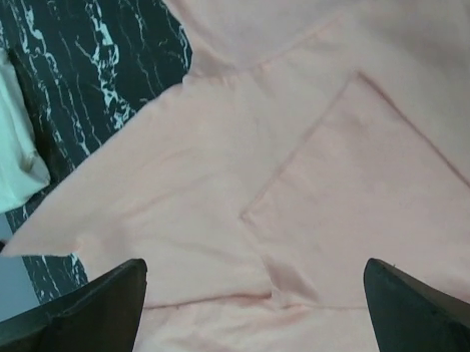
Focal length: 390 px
end effector approach distance the pink cloth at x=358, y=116 = 15.9cm.
the pink cloth horizontal offset from tool tip = 7.5cm right.
